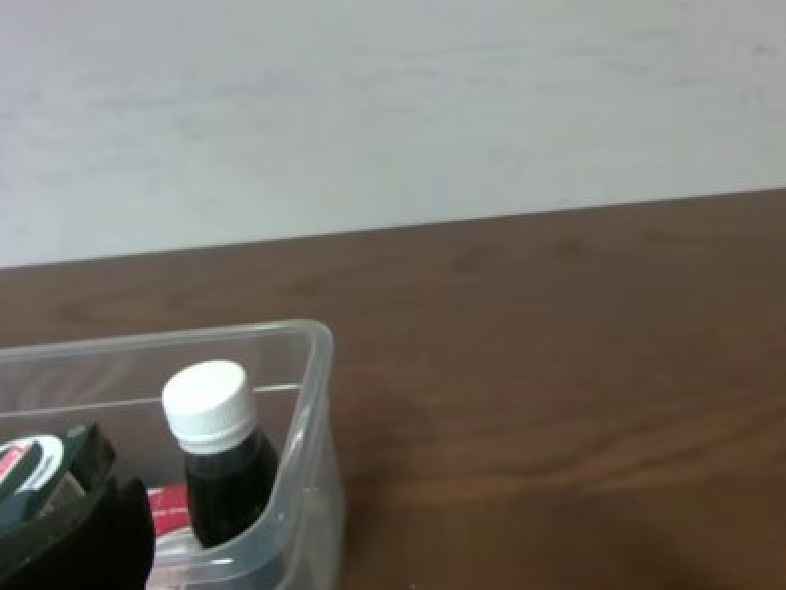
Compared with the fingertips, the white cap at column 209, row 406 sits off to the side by 9.0cm to the left.
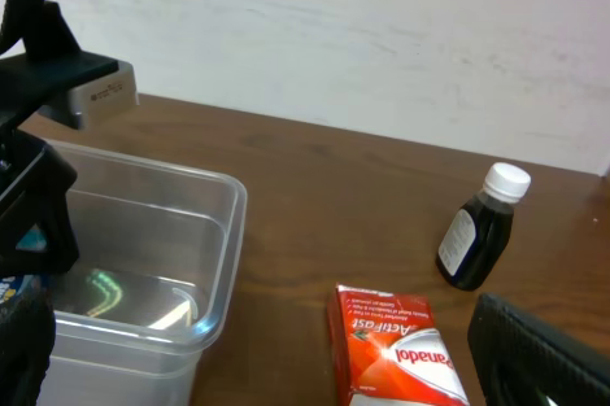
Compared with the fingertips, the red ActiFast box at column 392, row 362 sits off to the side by 7.7cm to the right.
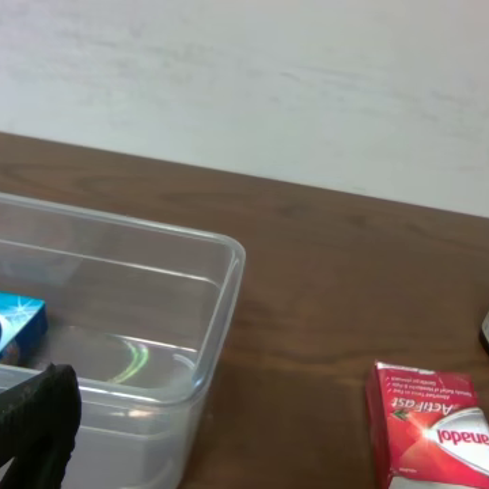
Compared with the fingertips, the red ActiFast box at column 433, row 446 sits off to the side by 7.7cm to the right.
